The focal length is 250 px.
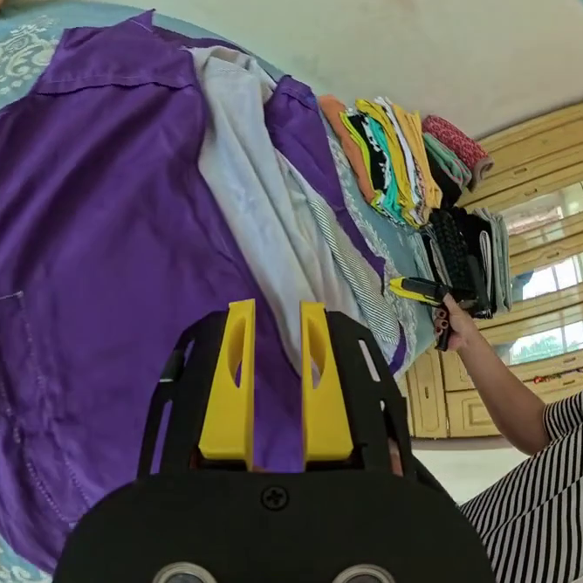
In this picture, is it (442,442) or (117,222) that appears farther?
(442,442)

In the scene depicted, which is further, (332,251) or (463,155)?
(463,155)

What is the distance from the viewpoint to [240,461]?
5.7 centimetres

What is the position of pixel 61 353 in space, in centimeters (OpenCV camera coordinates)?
(-15.2, 3.8, 11.3)

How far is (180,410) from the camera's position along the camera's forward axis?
6.6cm

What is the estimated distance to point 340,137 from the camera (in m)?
0.611

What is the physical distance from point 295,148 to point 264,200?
16.2 cm

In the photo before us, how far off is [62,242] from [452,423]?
1811mm

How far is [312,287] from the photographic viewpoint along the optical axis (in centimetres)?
30.6

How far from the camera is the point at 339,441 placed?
62mm

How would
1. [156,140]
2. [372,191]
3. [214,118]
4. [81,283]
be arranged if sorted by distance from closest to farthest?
1. [81,283]
2. [156,140]
3. [214,118]
4. [372,191]

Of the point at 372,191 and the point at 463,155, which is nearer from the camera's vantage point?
the point at 372,191

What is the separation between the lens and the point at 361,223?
53.4 cm

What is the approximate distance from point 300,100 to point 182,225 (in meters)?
0.383

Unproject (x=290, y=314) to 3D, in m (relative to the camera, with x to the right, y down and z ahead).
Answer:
(-0.001, 0.024, 0.253)

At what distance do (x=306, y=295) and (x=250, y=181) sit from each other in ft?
0.493

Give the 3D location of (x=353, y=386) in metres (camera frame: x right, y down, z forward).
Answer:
(0.021, 0.032, 0.078)

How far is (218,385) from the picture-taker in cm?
7.6

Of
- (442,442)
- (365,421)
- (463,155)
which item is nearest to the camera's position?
(365,421)

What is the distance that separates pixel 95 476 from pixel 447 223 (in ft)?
3.313

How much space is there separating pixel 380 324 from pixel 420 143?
0.499 meters

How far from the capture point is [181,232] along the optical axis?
20.7 cm

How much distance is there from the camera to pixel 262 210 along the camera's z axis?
272 millimetres
